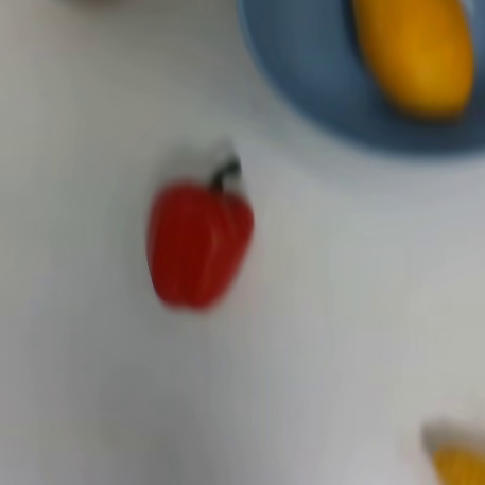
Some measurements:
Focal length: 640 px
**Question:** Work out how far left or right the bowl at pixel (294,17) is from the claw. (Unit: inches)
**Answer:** 1.6in to the right or so.

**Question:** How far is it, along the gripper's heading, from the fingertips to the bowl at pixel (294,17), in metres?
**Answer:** 0.305m along the approach axis.

